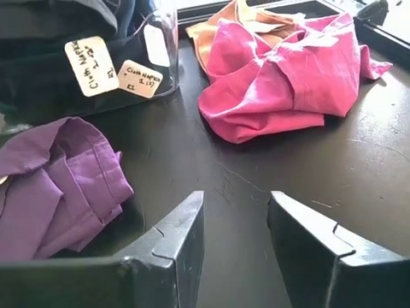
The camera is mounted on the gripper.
<question>What's the left-right and up-down distance between where the gripper is pointing and the magenta towel at (277, 72)?</question>
<answer>The move is 0.053 m right and 0.035 m up.</answer>
<question>does the gripper need to shift right to line up with the purple towel at (30, 197)
Reply YES or NO.</question>
<answer>NO.</answer>
<question>What forward advance puts the fingertips level with the purple towel at (30, 197)?</question>
<answer>0.082 m from the fingertips.</answer>
<question>In gripper-forward terms, how far away is the magenta towel at (277, 72) from the tips?</question>
<answer>0.194 m along the approach axis.</answer>
